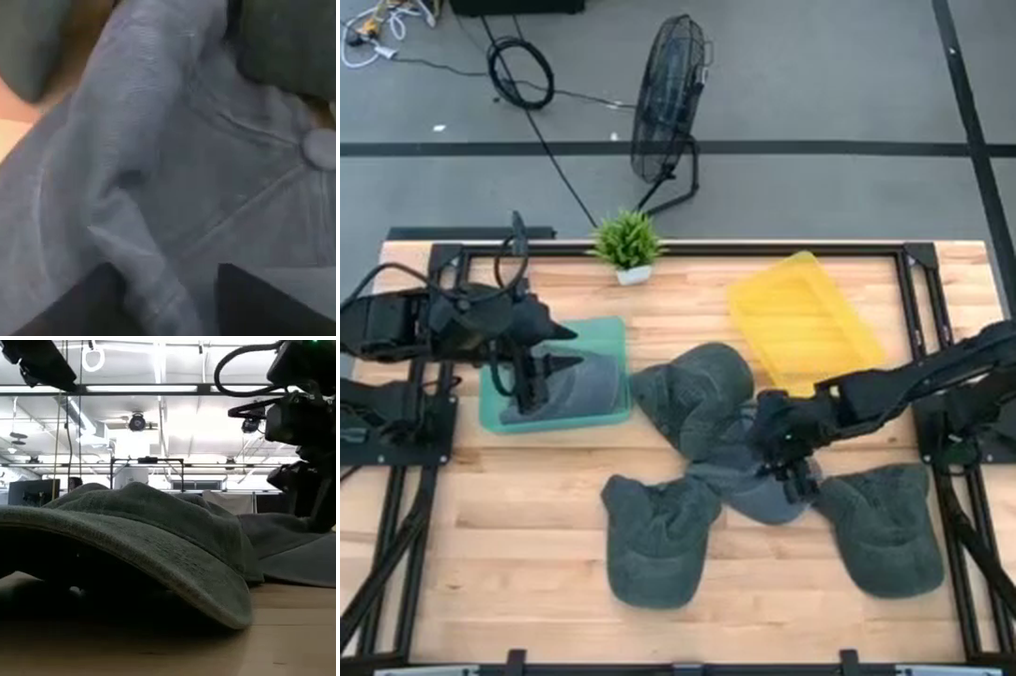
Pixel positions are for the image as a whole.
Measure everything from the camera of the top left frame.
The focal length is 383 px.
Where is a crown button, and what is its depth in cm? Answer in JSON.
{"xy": [327, 149], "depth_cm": 15.2}
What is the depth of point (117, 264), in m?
0.099
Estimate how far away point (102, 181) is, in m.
0.104
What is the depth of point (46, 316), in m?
0.071
